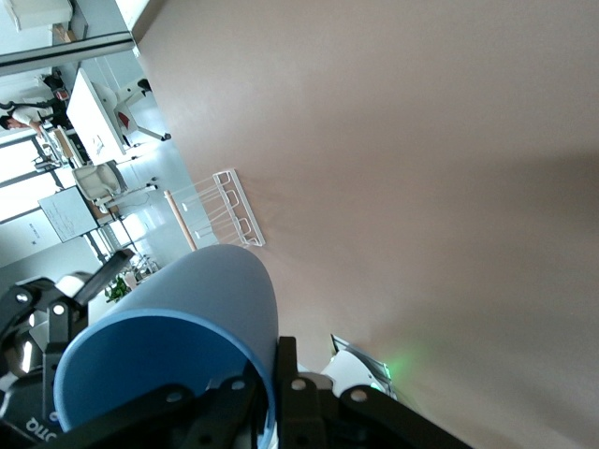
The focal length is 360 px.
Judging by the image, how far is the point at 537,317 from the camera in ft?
1.505

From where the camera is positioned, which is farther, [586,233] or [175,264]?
[586,233]

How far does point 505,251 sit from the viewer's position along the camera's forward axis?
45.2 cm

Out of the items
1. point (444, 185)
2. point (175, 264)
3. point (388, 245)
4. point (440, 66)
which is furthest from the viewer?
point (388, 245)

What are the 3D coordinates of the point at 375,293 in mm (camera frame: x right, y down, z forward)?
(147, 134, 720)

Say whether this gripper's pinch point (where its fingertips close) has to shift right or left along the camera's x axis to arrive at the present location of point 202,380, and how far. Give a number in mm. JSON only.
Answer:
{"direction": "left", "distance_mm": 39}

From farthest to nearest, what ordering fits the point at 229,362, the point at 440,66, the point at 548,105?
the point at 440,66 > the point at 548,105 > the point at 229,362

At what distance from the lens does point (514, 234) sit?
1.420ft

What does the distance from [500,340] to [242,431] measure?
536 mm

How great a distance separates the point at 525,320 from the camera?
47.5cm

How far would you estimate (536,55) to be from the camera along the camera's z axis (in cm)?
33.4

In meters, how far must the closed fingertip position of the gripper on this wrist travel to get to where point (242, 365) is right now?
0.032

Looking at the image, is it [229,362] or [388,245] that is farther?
[388,245]

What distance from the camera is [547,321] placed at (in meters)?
0.451

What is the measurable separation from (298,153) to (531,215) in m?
0.423

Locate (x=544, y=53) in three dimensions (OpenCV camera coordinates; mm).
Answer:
(222, -158, 329)

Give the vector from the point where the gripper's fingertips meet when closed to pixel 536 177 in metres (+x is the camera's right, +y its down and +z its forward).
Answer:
(0.261, -0.112, 0.219)

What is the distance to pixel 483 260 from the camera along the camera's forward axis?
48.5 centimetres

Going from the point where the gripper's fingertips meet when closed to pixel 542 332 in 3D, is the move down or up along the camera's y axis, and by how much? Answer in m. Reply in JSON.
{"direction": "down", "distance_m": 0.078}

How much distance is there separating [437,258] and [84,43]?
3.629ft

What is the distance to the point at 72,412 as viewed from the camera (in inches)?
5.22

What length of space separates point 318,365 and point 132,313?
1.136 metres

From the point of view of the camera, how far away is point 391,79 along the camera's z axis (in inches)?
18.43

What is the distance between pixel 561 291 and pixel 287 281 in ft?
2.327

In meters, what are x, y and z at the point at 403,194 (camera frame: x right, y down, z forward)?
(0.153, -0.048, 0.543)

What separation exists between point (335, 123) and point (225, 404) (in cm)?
53.5

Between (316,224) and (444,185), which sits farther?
(316,224)
